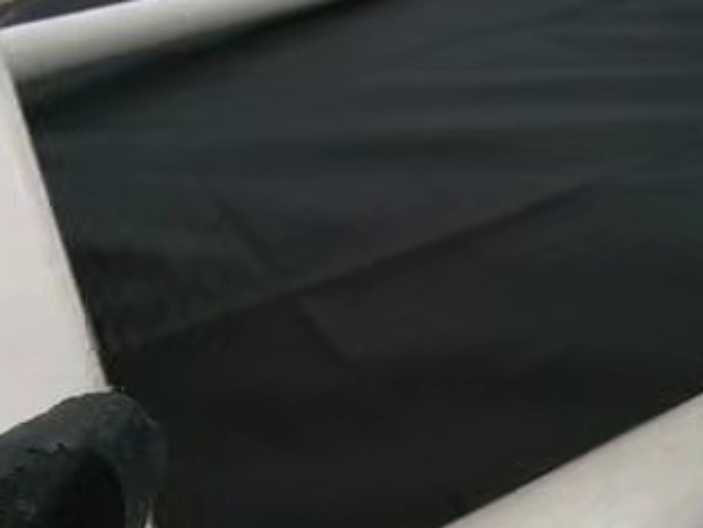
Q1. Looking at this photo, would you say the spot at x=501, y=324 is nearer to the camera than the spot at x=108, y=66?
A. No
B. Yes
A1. B

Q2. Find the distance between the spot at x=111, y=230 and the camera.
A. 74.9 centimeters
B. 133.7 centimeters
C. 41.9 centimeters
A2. C

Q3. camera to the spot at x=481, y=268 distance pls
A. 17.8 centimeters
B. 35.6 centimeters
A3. B

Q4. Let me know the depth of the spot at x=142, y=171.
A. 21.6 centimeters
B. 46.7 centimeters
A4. B

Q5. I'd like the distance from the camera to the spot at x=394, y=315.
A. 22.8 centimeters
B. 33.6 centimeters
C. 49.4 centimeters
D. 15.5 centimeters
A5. B

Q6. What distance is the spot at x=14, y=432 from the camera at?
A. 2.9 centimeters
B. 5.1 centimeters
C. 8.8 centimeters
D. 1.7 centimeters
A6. C

